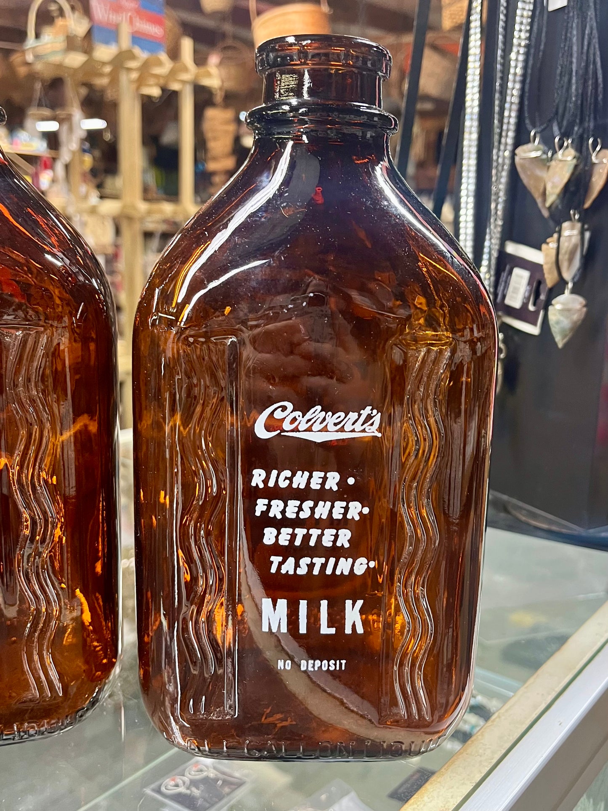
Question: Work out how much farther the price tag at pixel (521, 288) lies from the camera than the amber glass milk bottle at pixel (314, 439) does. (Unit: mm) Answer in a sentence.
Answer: From the viewpoint, the price tag at pixel (521, 288) is farther than the amber glass milk bottle at pixel (314, 439) by approximately 184 millimeters.

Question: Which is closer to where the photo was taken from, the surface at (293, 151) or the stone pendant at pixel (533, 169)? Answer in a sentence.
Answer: Of the surface at (293, 151) and the stone pendant at pixel (533, 169), the lower depth value goes to the surface at (293, 151).

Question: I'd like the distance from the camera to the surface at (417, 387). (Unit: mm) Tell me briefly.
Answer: The scene depth at the surface at (417, 387) is 376 millimeters.

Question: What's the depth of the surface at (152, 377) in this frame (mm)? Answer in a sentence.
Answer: The picture puts the surface at (152, 377) at a depth of 380 millimeters.

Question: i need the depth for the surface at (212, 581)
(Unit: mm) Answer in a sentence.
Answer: The surface at (212, 581) has a depth from the camera of 388 millimeters.

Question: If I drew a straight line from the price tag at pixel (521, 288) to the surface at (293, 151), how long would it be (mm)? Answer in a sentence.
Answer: The price tag at pixel (521, 288) and the surface at (293, 151) are 217 millimeters apart.

